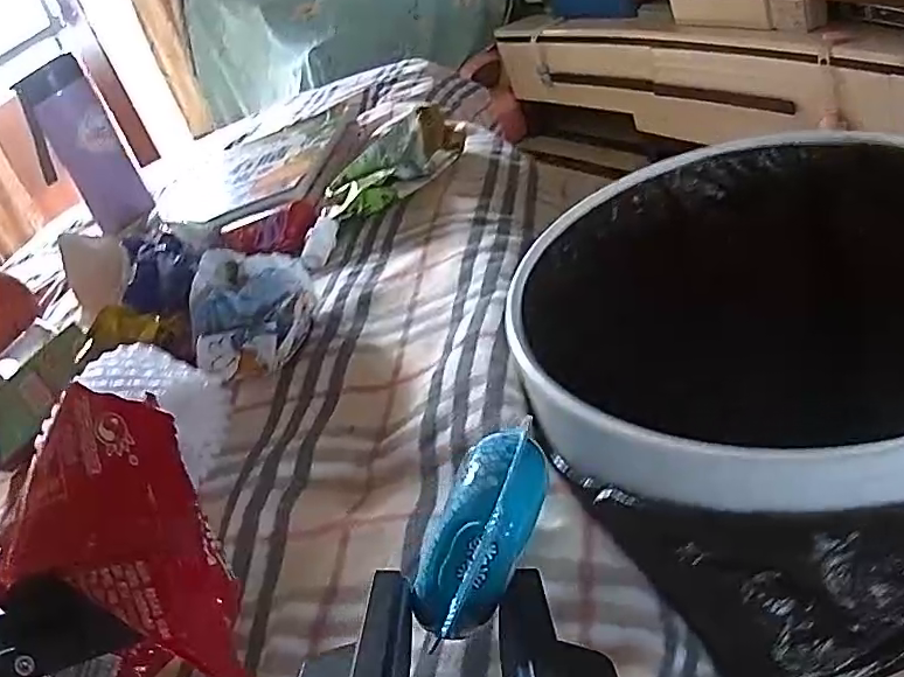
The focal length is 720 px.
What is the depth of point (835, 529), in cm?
14.9
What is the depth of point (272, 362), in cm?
29.8
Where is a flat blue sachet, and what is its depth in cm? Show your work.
Pixel: (472, 528)
Edges: (429, 633), (528, 432)
Size in pixels = √((528 - 429)² + (633 - 432)²) = 224 px
True size ≈ 3.8 cm
Distance from the camera = focal length × true size / size in pixels = 720 × 3.8 / 224 = 12.2 cm
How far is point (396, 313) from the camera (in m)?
0.32
